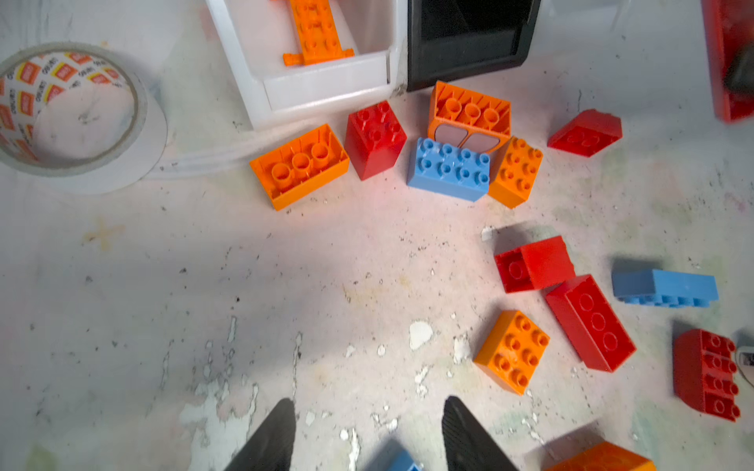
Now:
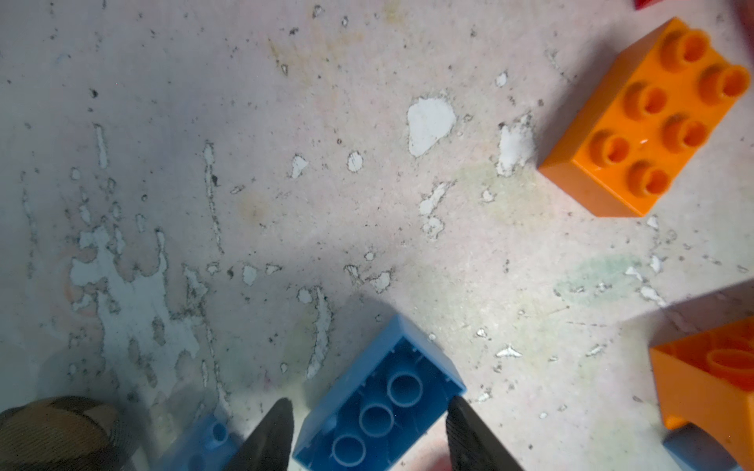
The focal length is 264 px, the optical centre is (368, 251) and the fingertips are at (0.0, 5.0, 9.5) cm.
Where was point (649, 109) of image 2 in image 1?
[514, 347]
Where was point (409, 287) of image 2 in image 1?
[408, 429]
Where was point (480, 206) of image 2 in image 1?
[446, 380]
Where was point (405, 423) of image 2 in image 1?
out of view
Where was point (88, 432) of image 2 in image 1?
out of view
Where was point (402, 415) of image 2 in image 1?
out of view
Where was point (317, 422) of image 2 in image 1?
out of view
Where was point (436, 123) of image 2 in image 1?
[423, 333]
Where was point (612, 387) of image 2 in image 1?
out of view
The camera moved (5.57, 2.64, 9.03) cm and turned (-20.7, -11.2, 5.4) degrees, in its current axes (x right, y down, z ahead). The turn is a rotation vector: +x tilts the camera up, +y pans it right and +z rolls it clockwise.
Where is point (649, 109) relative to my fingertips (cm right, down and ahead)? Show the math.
Same point in image 1: (514, 347)
Lens distortion: small, but non-square pixels can throw off triangulation
Depth ≈ 8.4 cm
Right of the camera ≈ 8.9 cm
Down from the camera ≈ -4.2 cm
Offset = (right, down, depth) - fingertips = (8.9, -4.2, 8.4) - (0.0, 5.0, 9.5) = (8.9, -9.2, -1.1) cm
Between the fingers? no
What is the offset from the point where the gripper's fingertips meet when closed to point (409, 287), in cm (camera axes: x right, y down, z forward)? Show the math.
Same point in image 1: (408, 429)
Lens distortion: small
Without the rotation = (408, 429) rotated by (20.7, 11.2, -5.4) degrees = (464, 312)
Disparity in x = 464 - 409 = 55 px
Pixels from centre = 464 - 368 = 96 px
Depth = (focal length · move right - pixels from centre · move ahead) / disparity = (264 · 5.57 - 96 · 9.03) / 55 = (1470.48 - 866.88) / 55 = 603.6 / 55 = 11.0 cm
Right of the camera = (x - centre x) · depth / focal length = (409 - 368) · 11.0 / 264 = 1.7 cm
Down from the camera = (y - centre y) · depth / focal length = (287 - 251) · 11.0 / 264 = 1.5 cm
Offset = (right, down, depth) - fingertips = (1.7, 1.5, 11.0) - (0.0, 5.0, 9.5) = (1.7, -3.5, 1.5) cm
Between the fingers? no
